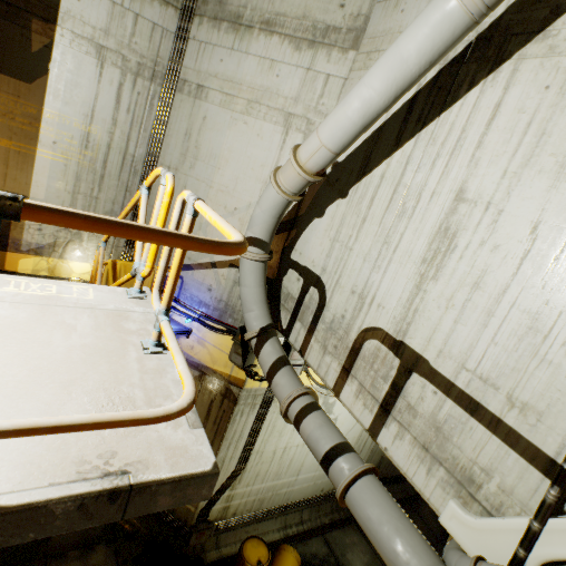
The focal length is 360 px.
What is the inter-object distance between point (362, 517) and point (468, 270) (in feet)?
10.2

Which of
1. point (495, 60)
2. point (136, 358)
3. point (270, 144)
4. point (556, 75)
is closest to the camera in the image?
point (136, 358)

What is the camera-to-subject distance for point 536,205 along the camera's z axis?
361cm

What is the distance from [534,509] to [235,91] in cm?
783

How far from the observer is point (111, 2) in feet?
22.3

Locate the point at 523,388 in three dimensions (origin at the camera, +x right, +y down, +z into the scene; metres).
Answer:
(2.36, 1.03, 3.54)

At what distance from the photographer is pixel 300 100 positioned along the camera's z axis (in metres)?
6.67

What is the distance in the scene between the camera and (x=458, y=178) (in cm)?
434

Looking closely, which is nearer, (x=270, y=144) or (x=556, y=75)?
(x=556, y=75)

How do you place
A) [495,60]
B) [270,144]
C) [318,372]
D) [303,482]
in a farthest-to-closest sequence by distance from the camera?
[303,482]
[270,144]
[318,372]
[495,60]

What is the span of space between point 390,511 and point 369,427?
1.07 meters

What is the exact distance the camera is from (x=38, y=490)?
1693 mm

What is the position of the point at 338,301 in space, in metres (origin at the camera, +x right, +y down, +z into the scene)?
(0.90, 0.29, 5.80)

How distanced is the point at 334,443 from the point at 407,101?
494cm

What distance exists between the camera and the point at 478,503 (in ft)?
12.3

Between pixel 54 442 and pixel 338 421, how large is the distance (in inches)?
380

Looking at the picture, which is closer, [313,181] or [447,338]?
[447,338]

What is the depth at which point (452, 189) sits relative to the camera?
4.38 m

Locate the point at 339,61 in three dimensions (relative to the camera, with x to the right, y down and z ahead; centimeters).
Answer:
(102, -399, 629)

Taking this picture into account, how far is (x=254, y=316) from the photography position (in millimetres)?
6297

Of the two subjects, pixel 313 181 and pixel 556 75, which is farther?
pixel 313 181

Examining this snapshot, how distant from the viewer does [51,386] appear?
2282 mm

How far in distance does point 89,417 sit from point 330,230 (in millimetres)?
5010
